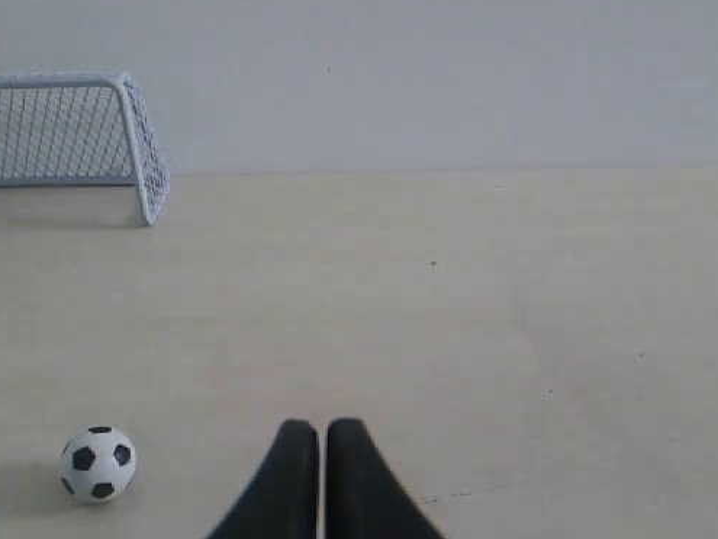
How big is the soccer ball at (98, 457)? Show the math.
Real size: about 3.5 cm
Opposite edges: (98, 426), (98, 501)
Size in the image = 501 - 426 = 75 px
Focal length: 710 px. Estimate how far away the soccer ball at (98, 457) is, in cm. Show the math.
Depth = focal length * real size / size in the image = 710 * 3.5 / 75 = 33.1 cm
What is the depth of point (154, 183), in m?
0.632
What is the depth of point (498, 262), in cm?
53.8
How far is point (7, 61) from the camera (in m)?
0.639
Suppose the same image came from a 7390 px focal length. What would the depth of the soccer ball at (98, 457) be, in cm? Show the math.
Depth = focal length * real size / size in the image = 7390 * 3.5 / 75 = 344.9 cm
